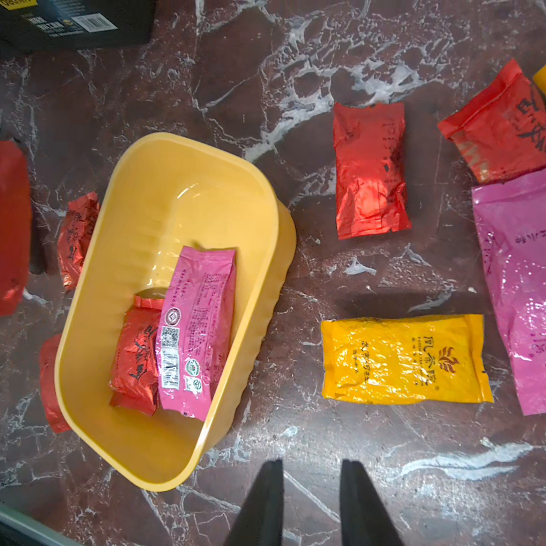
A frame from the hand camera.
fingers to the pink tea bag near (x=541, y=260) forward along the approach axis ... 12 centimetres
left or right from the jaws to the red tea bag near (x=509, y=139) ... right
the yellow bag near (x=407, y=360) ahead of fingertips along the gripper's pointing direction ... 12 centimetres
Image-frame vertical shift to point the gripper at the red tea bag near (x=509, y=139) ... up
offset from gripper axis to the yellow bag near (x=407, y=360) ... right: 6 centimetres and down: 5 centimetres
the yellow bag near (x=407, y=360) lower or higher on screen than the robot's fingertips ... higher
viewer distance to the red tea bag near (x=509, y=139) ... 21 centimetres
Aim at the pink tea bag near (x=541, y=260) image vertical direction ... up
